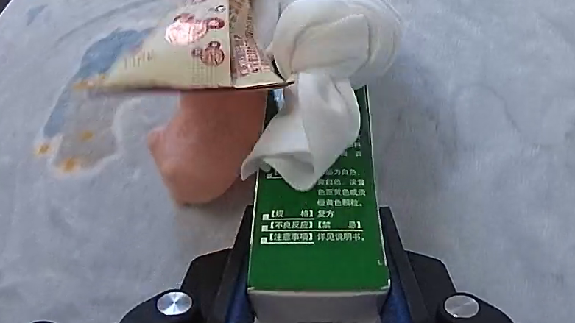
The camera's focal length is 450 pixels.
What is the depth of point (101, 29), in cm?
21.7
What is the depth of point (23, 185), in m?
0.164
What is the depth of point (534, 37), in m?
0.189
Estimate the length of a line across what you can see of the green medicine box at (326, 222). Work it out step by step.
Real span: about 2.8 cm
Opposite edges: (253, 231), (379, 216)
Span in the image = sqrt((379 - 253)^2 + (231 - 216)^2) = 127 px
